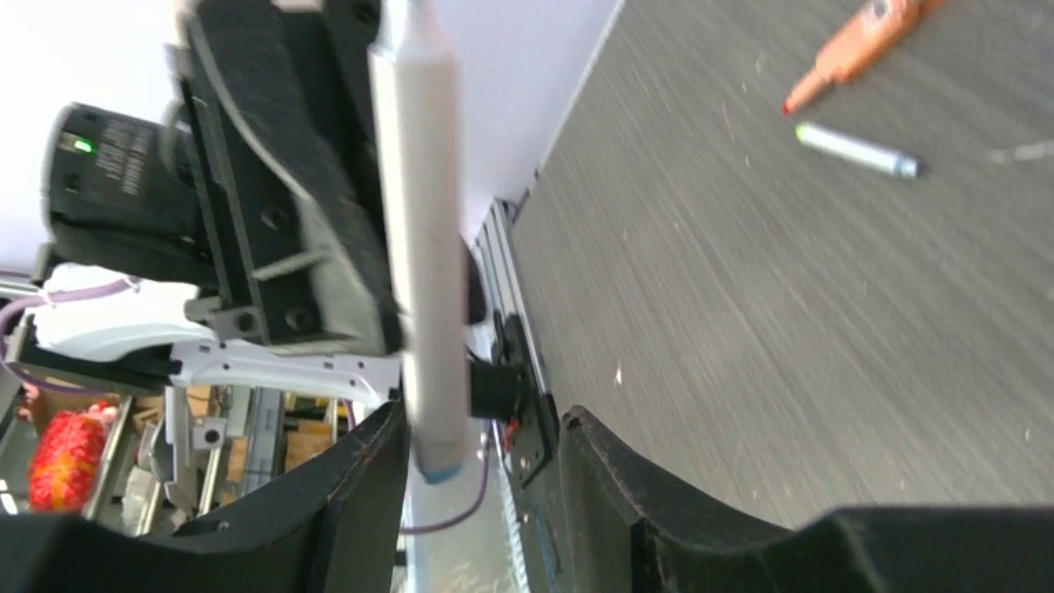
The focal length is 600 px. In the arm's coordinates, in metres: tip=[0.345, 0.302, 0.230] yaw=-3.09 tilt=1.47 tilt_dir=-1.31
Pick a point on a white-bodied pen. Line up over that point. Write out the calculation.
White-bodied pen: at (883, 159)
Where the gripper would land: (984, 490)
Error right in the picture ~ 0.015 m, ignoring height (the point only appears left of the landing spot because of the viewpoint)
Error up in the picture ~ 0.157 m
Picture right, in the arm's axes = (cos(yaw), sin(yaw)) = (cos(-3.09), sin(-3.09)) = (-0.999, -0.052)
Picture up, in the arm's axes = (-sin(yaw), cos(yaw)) = (0.052, -0.999)
Move = error right * picture right + error up * picture up = 0.015 * (-0.999, -0.052) + 0.157 * (0.052, -0.999) = (-0.007, -0.158) m
Goal = tip + move = (0.345, 0.302) + (-0.007, -0.158) = (0.338, 0.144) m
Length of the move = sqrt((-0.007)**2 + (-0.158)**2) = 0.158 m
Lined up before the move (within 0.02 m)? 0.158 >= 0.02, so no
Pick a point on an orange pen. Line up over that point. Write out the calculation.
Orange pen: at (863, 42)
Where the gripper would land: (984, 490)
Error right in the picture ~ 0.029 m, ignoring height (the point only appears left of the landing spot because of the viewpoint)
Error up in the picture ~ 0.220 m
Picture right, in the arm's axes = (cos(yaw), sin(yaw)) = (cos(-3.09), sin(-3.09)) = (-0.999, -0.052)
Picture up, in the arm's axes = (-sin(yaw), cos(yaw)) = (0.052, -0.999)
Move = error right * picture right + error up * picture up = 0.029 * (-0.999, -0.052) + 0.220 * (0.052, -0.999) = (-0.018, -0.221) m
Goal = tip + move = (0.345, 0.302) + (-0.018, -0.221) = (0.327, 0.081) m
Length of the move = sqrt((-0.018)**2 + (-0.221)**2) = 0.222 m
Lined up before the move (within 0.02 m)? 0.222 >= 0.02, so no
